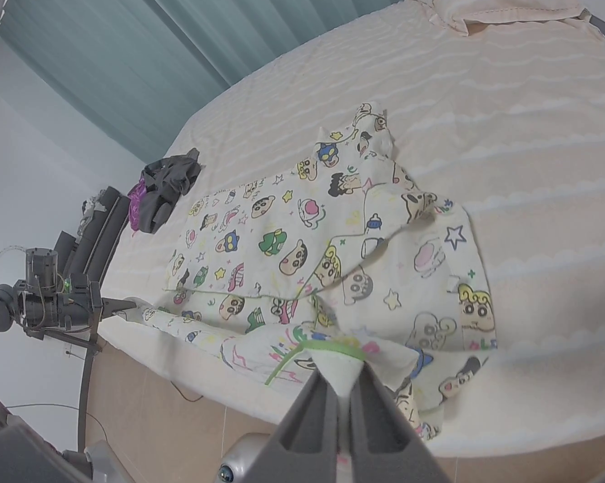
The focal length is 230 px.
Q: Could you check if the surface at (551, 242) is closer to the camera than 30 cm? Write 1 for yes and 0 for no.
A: 1
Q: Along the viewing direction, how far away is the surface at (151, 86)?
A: 155.7 cm
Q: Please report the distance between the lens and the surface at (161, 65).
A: 140.0 cm
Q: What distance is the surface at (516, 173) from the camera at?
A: 19.7 cm
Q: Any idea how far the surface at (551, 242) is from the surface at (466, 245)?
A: 9.0 cm
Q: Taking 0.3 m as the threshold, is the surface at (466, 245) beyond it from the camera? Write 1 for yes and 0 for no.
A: 0
